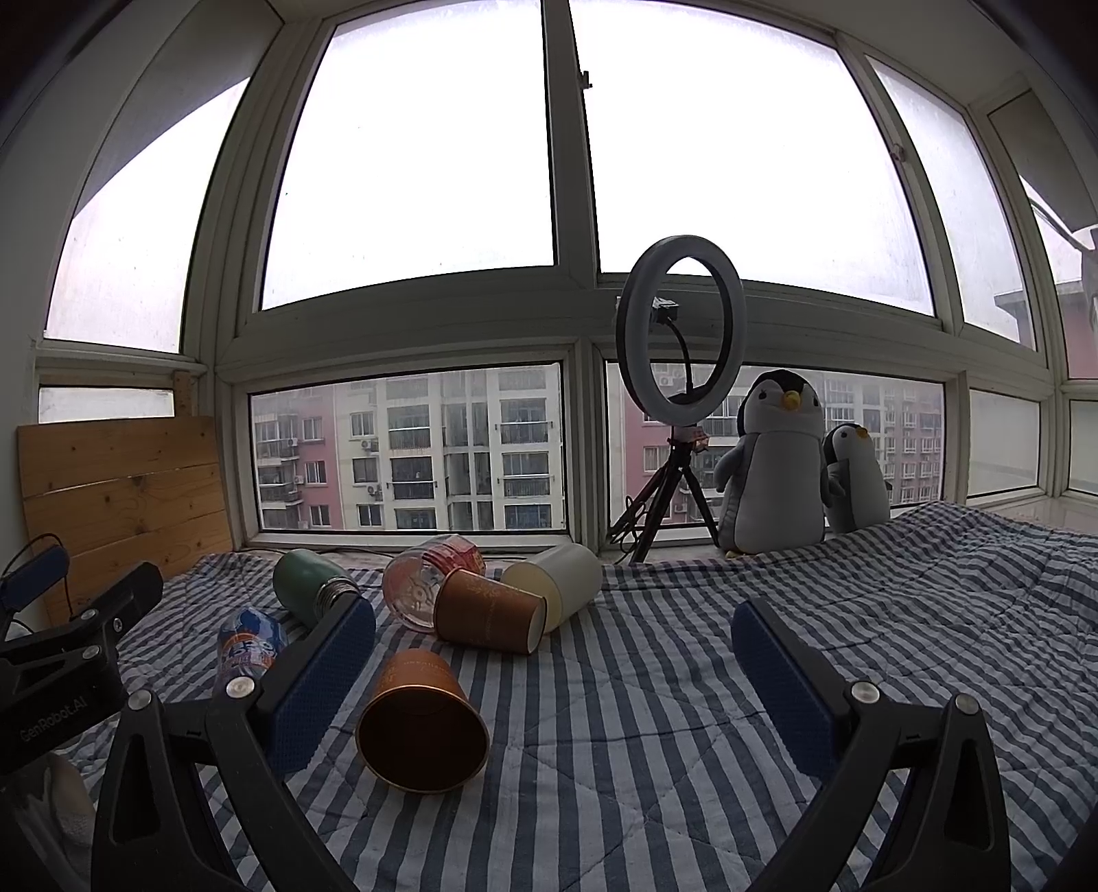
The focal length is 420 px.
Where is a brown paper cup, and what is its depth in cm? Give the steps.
Position in the image: (478, 611)
Endpoints: (435, 600), (544, 627)
Apparent span = √((544 − 435)² + (627 − 600)²) = 112 px
Actual span ≈ 9.8 cm
Depth = focal length × actual span ÷ apparent span = 420 × 9.8 ÷ 112 = 36.8 cm
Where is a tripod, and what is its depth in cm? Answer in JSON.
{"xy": [676, 468], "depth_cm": 58.5}
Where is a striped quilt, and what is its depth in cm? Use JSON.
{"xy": [638, 763], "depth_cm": 20.5}
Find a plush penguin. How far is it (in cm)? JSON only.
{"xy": [848, 447], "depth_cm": 59.8}
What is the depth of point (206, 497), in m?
0.598
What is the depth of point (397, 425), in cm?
71.0
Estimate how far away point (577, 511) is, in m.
0.677
